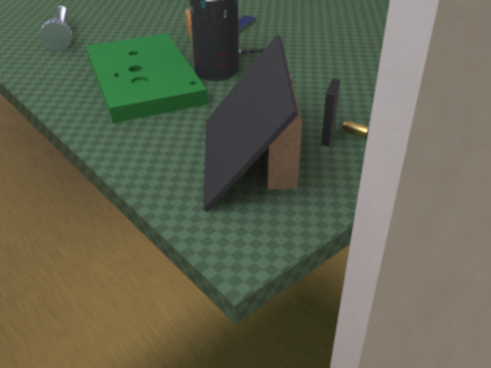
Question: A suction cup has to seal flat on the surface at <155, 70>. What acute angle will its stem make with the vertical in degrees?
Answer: 0°

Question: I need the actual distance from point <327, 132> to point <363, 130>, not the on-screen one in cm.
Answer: 5 centimetres

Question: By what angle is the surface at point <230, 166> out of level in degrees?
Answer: 52°

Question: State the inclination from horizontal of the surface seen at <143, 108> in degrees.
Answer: 90°

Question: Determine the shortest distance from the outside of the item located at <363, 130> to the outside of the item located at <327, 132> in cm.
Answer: 1 centimetre

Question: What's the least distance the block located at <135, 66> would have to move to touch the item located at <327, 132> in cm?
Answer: 16 centimetres

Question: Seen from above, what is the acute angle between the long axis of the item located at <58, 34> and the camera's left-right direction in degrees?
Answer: 80°

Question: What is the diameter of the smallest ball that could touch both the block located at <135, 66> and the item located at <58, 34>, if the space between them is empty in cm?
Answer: 5 centimetres

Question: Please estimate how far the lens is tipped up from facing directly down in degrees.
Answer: 52°

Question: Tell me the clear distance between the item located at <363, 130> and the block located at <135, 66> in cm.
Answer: 18 centimetres

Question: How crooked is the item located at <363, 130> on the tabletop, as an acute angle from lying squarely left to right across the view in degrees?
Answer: 33°

